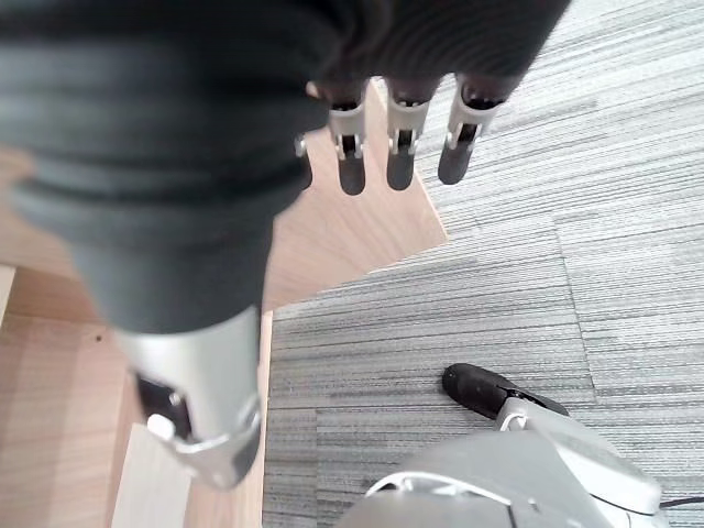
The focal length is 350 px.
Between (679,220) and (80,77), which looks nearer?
(80,77)

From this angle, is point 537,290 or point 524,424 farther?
point 537,290

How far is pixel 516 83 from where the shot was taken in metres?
0.104

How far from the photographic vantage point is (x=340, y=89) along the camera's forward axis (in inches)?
4.75

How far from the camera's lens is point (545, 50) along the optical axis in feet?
2.754

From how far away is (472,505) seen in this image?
135 mm

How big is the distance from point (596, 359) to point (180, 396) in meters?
0.681

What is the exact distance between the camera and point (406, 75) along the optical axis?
8.6cm

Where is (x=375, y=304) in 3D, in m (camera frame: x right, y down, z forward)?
(0.089, 0.050, 0.766)

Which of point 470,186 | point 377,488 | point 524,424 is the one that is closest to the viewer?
point 377,488

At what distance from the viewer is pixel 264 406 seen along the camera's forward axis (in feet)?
2.601

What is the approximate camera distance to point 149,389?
85 mm

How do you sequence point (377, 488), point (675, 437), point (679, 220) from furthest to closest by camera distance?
point (679, 220), point (675, 437), point (377, 488)

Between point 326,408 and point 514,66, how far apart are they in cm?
71.5

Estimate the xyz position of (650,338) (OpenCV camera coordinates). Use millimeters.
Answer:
(502, 90, 553)

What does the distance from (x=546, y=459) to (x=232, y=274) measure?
233mm

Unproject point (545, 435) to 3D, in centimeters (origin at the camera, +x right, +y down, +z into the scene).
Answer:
(16.6, 12.1, 27.6)

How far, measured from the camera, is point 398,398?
67.5 centimetres

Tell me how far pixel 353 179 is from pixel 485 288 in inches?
22.72

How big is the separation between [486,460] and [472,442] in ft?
0.072

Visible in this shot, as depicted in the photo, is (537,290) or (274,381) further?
(274,381)

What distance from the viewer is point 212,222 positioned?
6.1 centimetres

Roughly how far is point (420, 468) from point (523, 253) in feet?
2.057
